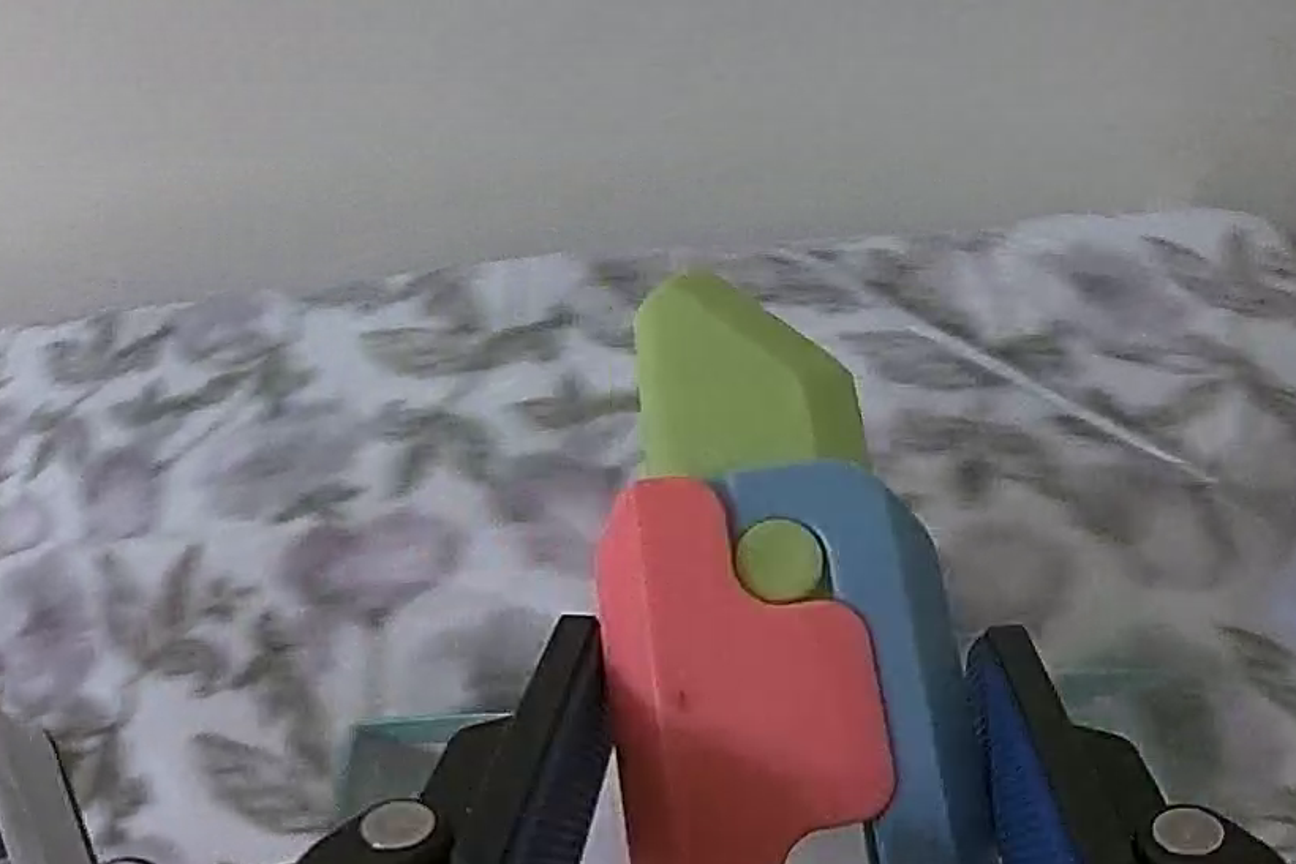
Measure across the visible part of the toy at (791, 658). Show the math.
Real size: about 4.1 cm
Opposite edges: (608, 687), (953, 634)
Size in the image = sqrt((953 - 608)^2 + (687 - 634)^2) = 349 px
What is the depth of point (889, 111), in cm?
41.4
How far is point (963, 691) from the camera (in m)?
0.110
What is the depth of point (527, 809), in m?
0.082
